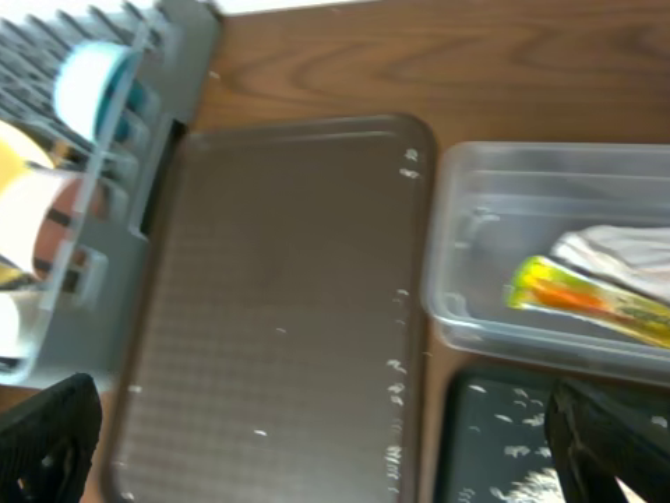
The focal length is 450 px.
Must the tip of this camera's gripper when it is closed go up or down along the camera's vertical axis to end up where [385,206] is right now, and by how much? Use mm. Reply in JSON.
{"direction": "up", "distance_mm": 78}

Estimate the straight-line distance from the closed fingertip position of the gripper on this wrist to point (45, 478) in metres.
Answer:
0.05

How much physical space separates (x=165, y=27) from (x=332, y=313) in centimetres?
36.8

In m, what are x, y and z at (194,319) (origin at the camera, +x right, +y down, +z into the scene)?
(-0.143, 0.069, 0.455)

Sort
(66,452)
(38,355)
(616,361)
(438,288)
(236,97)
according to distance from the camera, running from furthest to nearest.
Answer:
(236,97) → (38,355) → (616,361) → (438,288) → (66,452)

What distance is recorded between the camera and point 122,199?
0.46 meters

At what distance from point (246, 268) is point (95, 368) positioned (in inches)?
7.01

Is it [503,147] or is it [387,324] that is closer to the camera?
[503,147]

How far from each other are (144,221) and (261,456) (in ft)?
0.90

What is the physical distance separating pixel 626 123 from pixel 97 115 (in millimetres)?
497

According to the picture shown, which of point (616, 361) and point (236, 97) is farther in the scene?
point (236, 97)

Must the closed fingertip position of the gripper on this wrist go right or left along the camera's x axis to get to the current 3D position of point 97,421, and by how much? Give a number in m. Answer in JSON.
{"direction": "left", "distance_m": 0.047}

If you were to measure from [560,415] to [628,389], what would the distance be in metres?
0.30

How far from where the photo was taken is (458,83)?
0.46m

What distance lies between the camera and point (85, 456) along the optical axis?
0.09m

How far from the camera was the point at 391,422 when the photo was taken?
1.236ft

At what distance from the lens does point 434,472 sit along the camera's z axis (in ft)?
1.17

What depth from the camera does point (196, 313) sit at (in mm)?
457

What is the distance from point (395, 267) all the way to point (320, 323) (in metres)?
0.09

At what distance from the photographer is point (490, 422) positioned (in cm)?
35.6

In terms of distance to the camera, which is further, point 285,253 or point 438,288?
point 285,253

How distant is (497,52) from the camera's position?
0.46 m

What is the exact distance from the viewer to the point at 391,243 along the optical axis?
42.6 cm

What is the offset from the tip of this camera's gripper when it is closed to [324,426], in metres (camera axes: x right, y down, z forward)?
(-0.005, 0.116, 0.295)

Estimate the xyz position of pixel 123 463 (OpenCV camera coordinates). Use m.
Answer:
(-0.205, 0.205, 0.429)

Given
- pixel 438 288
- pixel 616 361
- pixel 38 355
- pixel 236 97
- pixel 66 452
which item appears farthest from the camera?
pixel 236 97

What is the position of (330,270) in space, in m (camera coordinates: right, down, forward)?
(-0.005, 0.018, 0.434)
